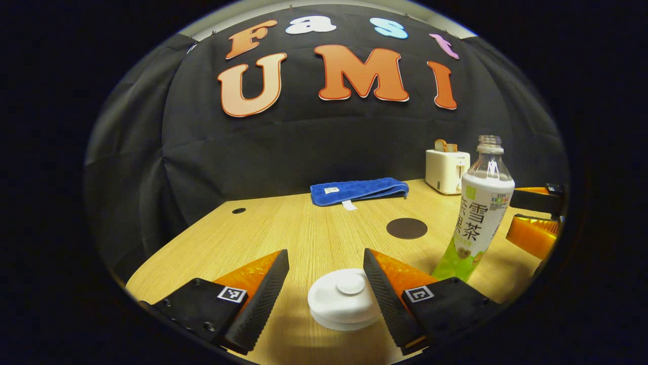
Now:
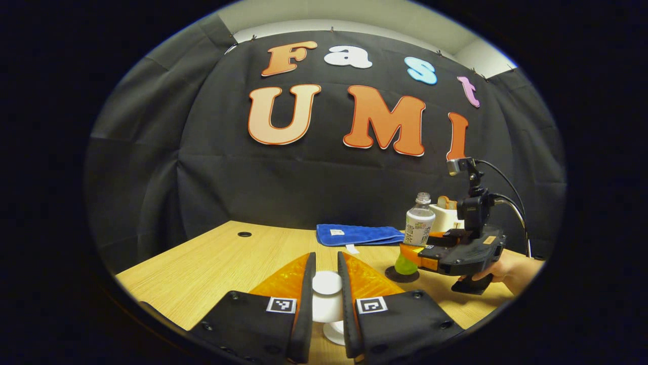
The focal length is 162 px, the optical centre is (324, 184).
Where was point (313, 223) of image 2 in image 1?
[306, 186]
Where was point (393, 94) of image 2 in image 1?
[363, 48]
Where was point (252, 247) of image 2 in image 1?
[245, 222]
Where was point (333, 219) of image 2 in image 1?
[326, 178]
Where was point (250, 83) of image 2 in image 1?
[217, 69]
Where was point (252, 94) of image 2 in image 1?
[220, 77]
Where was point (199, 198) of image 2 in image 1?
[192, 187]
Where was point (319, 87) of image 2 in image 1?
[284, 54]
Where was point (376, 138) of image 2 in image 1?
[353, 88]
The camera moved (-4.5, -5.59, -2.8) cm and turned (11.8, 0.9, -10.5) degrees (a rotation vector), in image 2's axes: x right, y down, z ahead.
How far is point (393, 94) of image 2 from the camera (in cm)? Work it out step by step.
Same point in image 1: (363, 48)
Lens distortion: too large to triangulate
Estimated depth ≈ 56.4 cm
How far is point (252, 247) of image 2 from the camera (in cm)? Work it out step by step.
Same point in image 1: (245, 222)
Lens distortion: too large to triangulate
Estimated depth ≈ 44.5 cm
